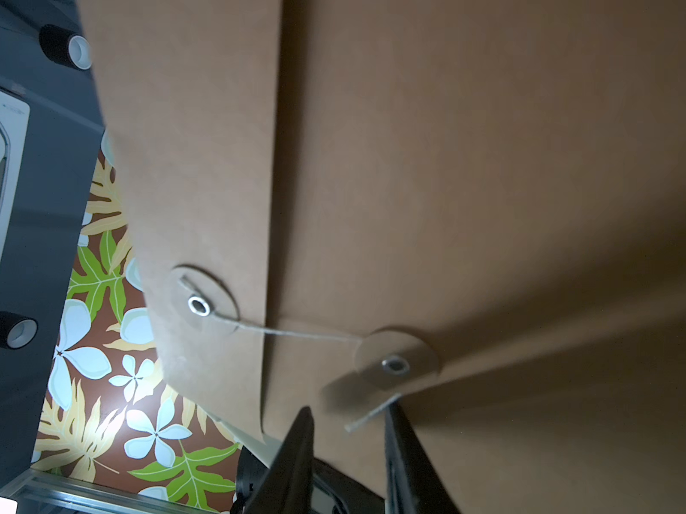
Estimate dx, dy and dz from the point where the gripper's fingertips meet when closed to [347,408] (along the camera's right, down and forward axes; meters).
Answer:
(-0.001, -0.003, 0.002)

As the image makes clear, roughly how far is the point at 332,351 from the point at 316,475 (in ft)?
0.311

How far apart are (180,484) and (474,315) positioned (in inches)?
33.36

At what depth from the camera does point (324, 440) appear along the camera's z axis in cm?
11.2

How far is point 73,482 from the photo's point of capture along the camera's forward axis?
0.651 metres

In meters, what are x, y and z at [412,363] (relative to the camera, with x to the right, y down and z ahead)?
(0.020, 0.028, 0.082)

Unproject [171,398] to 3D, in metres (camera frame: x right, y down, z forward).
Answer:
(-0.381, 0.295, 0.648)

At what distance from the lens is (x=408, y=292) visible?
7.0 centimetres

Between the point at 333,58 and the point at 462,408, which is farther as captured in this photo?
the point at 462,408

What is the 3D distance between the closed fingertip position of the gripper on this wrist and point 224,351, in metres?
0.047

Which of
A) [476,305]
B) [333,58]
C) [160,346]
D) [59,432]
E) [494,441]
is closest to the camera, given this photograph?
[333,58]

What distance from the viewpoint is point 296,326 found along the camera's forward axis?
84mm

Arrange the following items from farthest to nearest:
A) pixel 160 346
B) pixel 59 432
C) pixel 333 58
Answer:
pixel 59 432 > pixel 160 346 > pixel 333 58

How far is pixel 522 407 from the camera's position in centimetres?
8.1

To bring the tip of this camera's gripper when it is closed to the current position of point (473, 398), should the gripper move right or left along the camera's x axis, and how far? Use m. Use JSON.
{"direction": "right", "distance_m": 0.036}

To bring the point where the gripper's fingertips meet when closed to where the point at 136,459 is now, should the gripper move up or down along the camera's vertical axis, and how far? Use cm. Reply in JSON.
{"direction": "down", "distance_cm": 37.2}

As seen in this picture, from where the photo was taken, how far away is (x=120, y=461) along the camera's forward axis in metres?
0.654

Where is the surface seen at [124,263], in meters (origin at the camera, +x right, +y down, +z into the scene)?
(-0.477, 0.013, 0.637)

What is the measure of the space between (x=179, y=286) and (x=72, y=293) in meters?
0.773

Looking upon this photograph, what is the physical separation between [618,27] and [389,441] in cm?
9.6

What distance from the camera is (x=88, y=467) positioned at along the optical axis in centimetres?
65.4

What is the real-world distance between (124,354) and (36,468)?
31.2 centimetres

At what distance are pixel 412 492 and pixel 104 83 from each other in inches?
4.00

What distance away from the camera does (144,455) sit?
0.653 meters

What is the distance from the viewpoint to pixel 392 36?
41mm

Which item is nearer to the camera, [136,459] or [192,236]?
[192,236]
